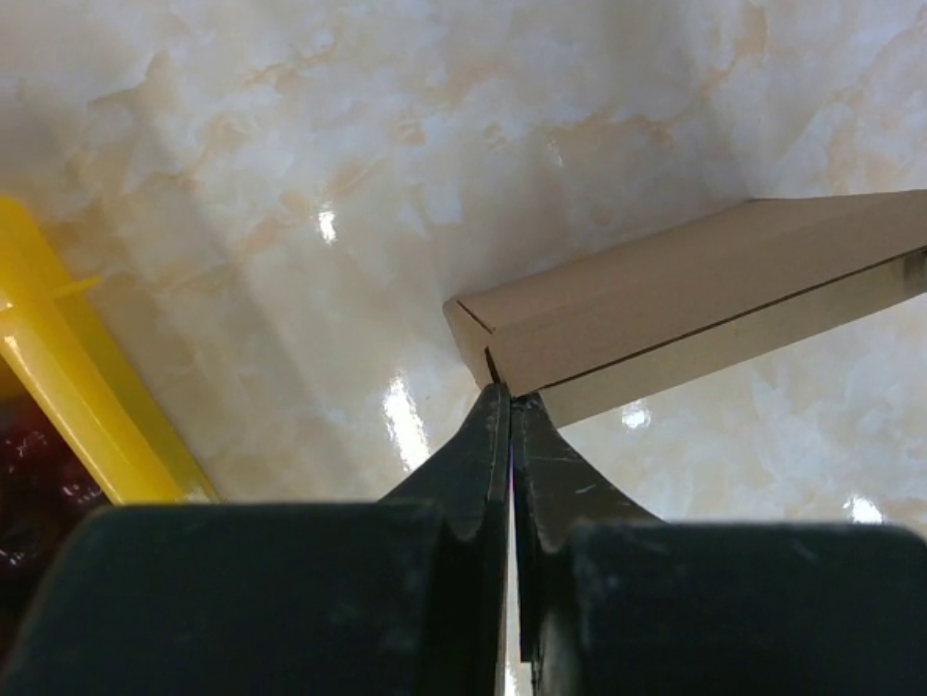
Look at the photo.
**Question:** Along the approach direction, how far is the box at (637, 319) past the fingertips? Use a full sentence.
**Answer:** Along where the gripper points, the separation between its tips and the box at (637, 319) is 0.4 inches.

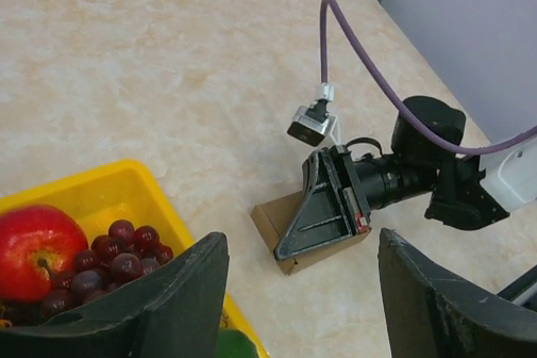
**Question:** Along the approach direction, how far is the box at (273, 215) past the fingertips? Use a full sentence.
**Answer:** Along where the gripper points, the separation between its tips and the box at (273, 215) is 7.9 inches.

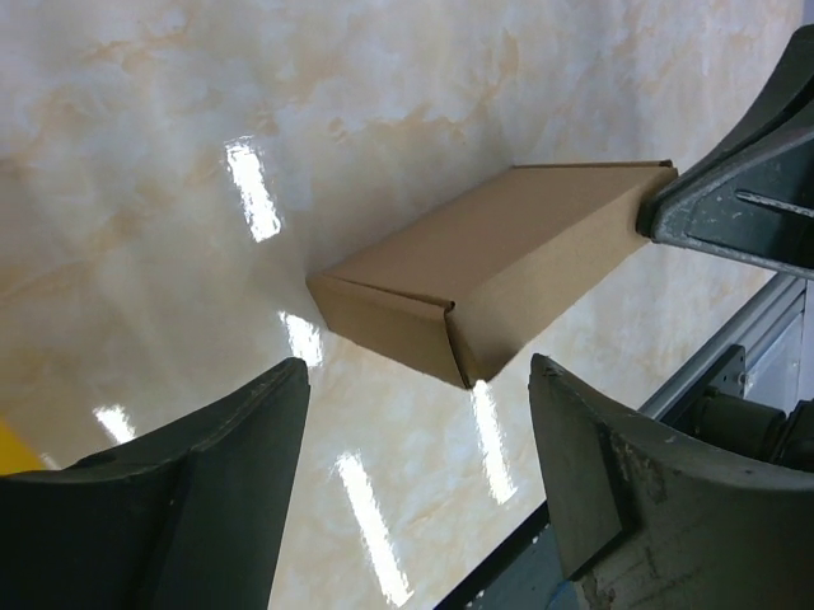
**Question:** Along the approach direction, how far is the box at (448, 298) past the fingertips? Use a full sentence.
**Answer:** Along where the gripper points, the separation between its tips and the box at (448, 298) is 0.5 inches.

